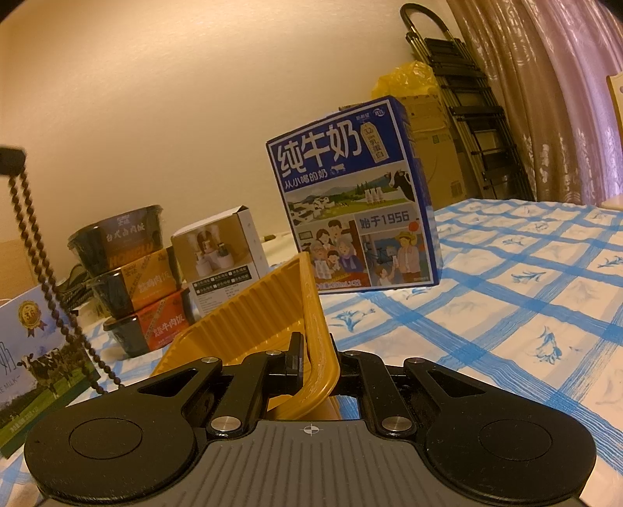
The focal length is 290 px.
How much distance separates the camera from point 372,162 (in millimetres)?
391

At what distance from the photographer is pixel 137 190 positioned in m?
1.132

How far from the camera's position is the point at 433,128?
84.0cm

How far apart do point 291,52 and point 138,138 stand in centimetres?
86.4

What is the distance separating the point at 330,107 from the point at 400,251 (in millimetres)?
1157

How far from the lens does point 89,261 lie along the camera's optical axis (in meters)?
0.417

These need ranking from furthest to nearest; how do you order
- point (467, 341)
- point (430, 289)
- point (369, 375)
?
1. point (430, 289)
2. point (467, 341)
3. point (369, 375)

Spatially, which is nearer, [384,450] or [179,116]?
[384,450]

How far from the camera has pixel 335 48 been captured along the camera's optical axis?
122.0 centimetres

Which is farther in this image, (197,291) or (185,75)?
(185,75)

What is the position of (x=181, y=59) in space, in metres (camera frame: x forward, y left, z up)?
(1.054, 0.638, 1.042)

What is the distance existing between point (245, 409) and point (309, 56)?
1604 mm

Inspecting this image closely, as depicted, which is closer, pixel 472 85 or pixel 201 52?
pixel 201 52

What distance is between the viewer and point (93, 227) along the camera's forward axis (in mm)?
398

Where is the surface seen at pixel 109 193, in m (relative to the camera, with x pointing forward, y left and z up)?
(1.093, 0.942, 0.358)

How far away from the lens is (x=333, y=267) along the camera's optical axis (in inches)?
19.13

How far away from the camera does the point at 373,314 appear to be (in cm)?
38.6

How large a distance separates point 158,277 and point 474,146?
5.109ft

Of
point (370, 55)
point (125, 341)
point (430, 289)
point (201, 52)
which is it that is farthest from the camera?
point (370, 55)

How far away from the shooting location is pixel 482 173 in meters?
1.300

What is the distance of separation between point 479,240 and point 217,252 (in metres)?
0.506

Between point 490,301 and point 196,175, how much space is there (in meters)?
1.241

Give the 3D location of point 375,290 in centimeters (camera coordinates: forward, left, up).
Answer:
(46.1, -10.5, -3.3)
